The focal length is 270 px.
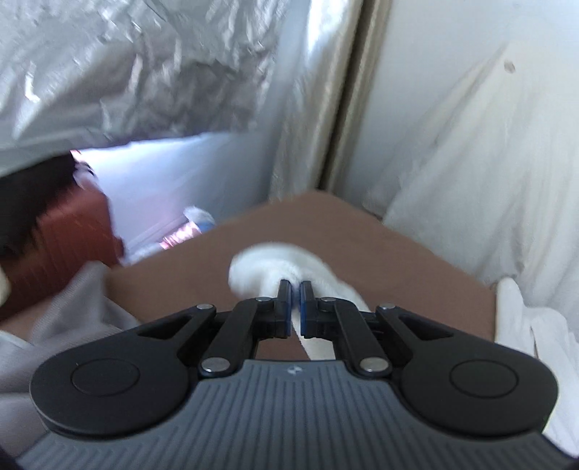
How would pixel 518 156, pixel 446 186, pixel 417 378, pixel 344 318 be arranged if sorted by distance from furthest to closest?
pixel 446 186
pixel 518 156
pixel 344 318
pixel 417 378

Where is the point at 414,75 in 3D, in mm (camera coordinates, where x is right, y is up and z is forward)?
(454, 614, 807)

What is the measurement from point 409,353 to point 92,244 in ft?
1.314

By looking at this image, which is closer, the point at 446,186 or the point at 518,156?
the point at 518,156

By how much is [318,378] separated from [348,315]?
0.119 feet

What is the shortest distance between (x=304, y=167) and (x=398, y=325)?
950mm

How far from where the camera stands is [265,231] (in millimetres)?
401

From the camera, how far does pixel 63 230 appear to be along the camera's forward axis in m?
0.269

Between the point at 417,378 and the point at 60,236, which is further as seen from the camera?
the point at 60,236

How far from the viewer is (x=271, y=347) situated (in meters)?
0.257

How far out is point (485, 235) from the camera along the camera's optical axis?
0.574 m

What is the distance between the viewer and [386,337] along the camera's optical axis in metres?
0.085

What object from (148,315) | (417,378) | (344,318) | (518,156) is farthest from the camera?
(518,156)

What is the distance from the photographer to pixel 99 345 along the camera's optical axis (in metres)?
0.063

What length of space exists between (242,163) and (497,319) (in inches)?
36.36

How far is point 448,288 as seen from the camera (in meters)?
0.376

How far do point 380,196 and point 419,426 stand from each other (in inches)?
38.06

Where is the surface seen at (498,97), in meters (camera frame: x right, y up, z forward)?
(0.525, 0.366, 0.474)

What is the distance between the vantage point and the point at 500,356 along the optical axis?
5.7cm

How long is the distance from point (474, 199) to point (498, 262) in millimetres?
179

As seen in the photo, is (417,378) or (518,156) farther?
(518,156)

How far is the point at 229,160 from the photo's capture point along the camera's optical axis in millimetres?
933

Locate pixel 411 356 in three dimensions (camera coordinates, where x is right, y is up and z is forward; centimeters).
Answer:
(3.4, -3.3, 6.7)
